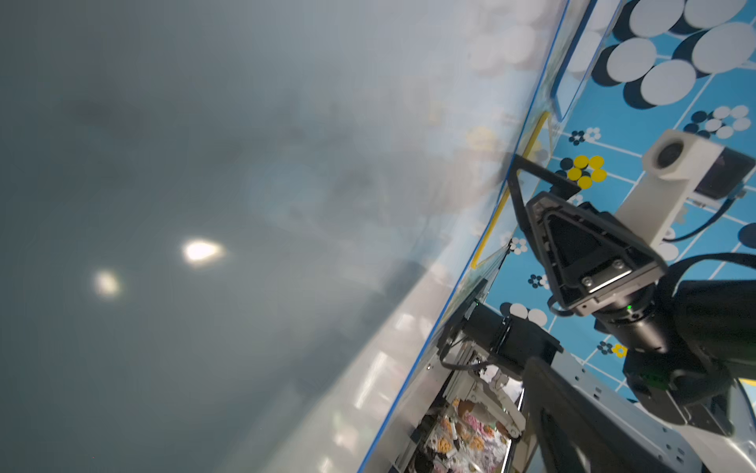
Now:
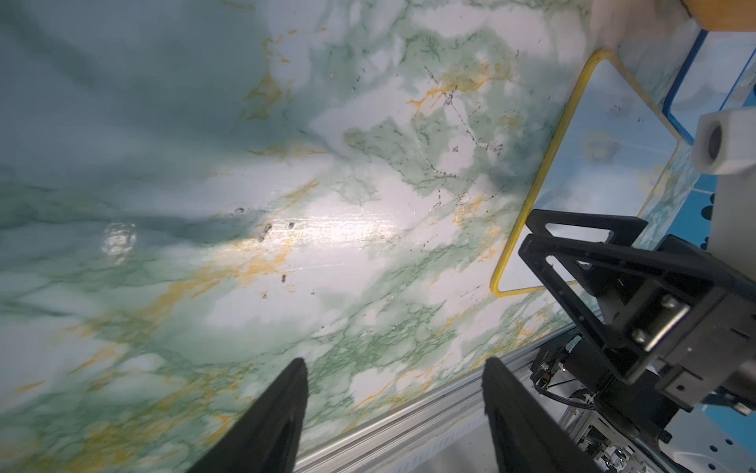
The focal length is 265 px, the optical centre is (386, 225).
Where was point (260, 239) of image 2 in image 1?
out of view
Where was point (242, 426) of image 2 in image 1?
on the gripper
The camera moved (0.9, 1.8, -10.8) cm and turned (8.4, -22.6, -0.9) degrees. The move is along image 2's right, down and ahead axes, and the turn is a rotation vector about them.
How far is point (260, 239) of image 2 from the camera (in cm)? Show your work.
Match in image 1: out of view, so can't triangulate
Estimated depth ≈ 15.3 cm
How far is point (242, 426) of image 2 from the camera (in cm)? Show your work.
Match in image 1: it moves with the camera, so can't triangulate
Estimated depth ≈ 6.4 cm
